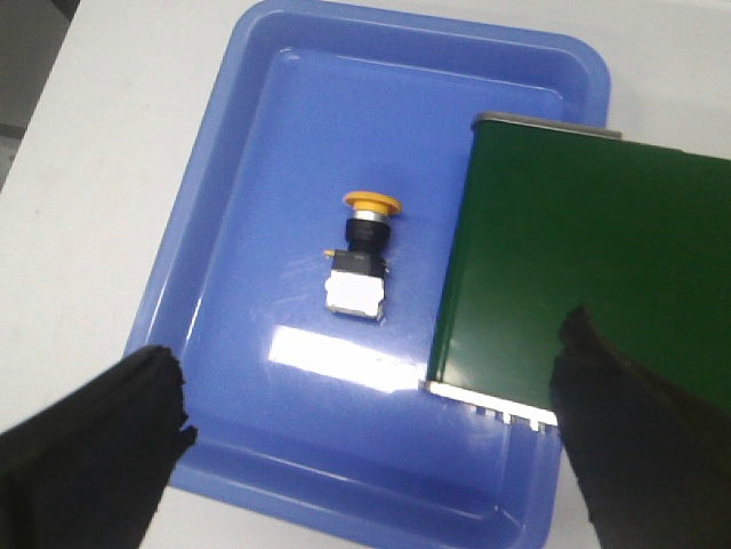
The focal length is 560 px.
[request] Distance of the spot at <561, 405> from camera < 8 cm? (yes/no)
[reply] No
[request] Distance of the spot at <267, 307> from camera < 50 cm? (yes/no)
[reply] Yes
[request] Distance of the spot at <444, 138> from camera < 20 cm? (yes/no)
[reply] No
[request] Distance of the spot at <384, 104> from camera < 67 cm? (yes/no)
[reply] Yes
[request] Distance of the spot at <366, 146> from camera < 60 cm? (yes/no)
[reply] Yes
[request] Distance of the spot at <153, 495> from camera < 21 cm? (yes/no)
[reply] Yes
